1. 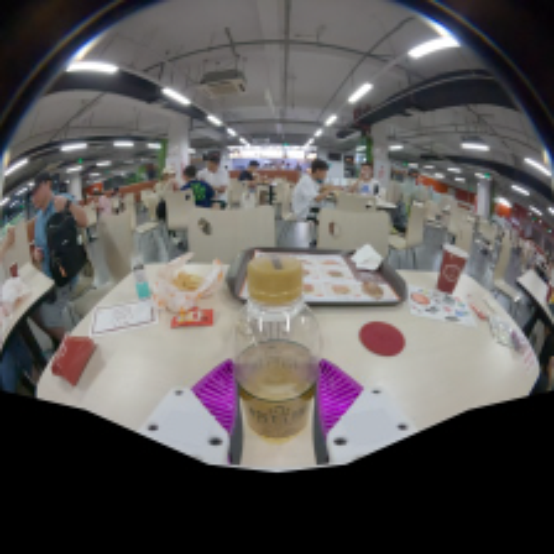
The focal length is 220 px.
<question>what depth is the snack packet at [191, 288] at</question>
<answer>17.1 inches</answer>
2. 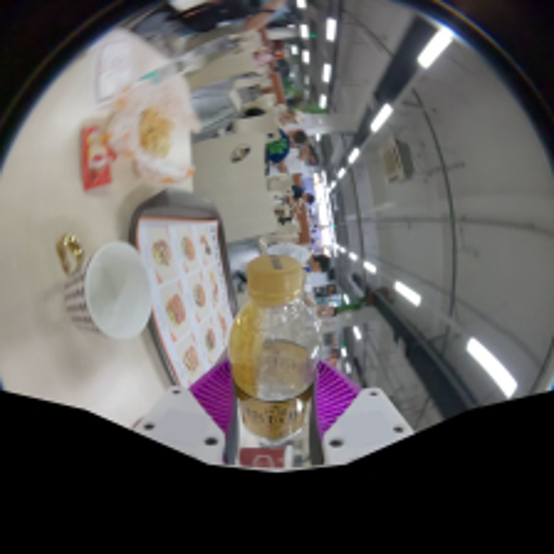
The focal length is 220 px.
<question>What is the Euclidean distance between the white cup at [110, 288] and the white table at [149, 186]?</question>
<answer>7.5 inches</answer>
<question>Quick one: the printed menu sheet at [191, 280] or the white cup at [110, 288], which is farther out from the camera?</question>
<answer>The printed menu sheet</answer>
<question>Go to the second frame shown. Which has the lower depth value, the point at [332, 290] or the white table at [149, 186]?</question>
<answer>The white table at [149, 186]</answer>
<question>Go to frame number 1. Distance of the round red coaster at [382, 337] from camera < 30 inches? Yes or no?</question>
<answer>Yes</answer>
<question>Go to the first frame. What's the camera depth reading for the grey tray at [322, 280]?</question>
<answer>20.6 inches</answer>
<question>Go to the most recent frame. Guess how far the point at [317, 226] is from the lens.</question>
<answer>280.9 inches</answer>
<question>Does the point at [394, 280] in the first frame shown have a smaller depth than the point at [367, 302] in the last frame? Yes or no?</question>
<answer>Yes</answer>
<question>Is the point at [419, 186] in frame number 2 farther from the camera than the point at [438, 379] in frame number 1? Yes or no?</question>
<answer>Yes</answer>
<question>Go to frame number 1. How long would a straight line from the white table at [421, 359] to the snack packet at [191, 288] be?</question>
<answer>18.5 inches</answer>
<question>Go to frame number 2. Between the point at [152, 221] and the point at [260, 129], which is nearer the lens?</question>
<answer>The point at [152, 221]</answer>
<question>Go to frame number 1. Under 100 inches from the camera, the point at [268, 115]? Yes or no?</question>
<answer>No</answer>
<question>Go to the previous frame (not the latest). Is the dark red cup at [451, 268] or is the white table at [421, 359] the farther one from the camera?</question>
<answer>The dark red cup</answer>
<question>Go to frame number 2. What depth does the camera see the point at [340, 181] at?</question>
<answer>262.5 inches</answer>
